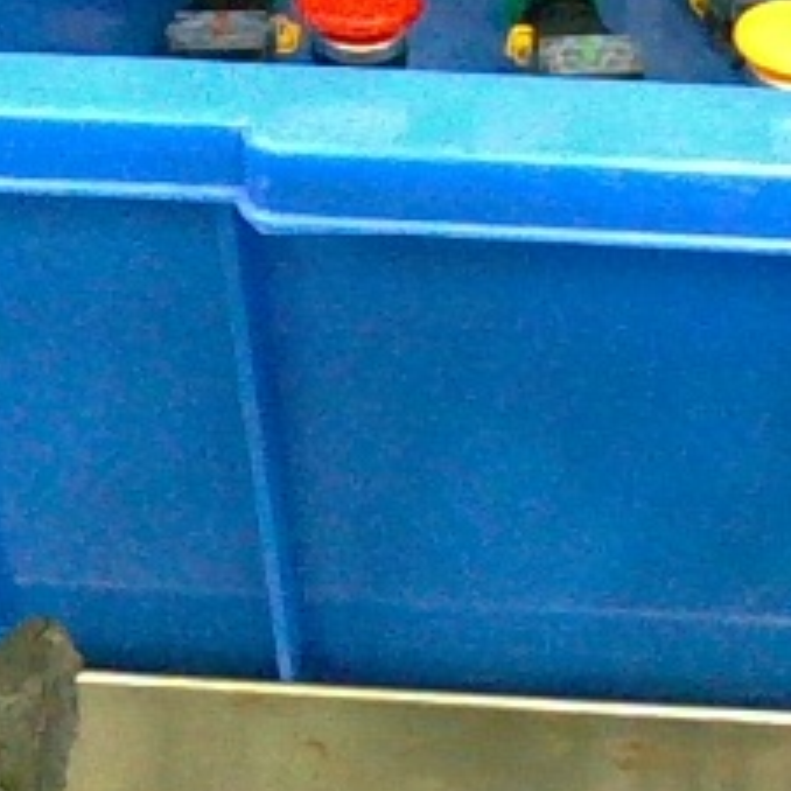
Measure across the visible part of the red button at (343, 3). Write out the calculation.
Real size ≈ 4.7 cm
Edges: (295, 3), (425, 3)
Apparent size = 425 - 295 = 130 px
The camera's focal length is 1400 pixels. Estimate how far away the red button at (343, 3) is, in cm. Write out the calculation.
Depth = focal length · real size / apparent size = 1400 · 4.7 / 130 = 50.6 cm
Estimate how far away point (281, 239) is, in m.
0.214
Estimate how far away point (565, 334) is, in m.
0.229
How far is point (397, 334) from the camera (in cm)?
22.9
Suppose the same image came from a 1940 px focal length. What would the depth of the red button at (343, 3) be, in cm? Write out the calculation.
Depth = focal length · real size / apparent size = 1940 · 4.7 / 130 = 70.1 cm
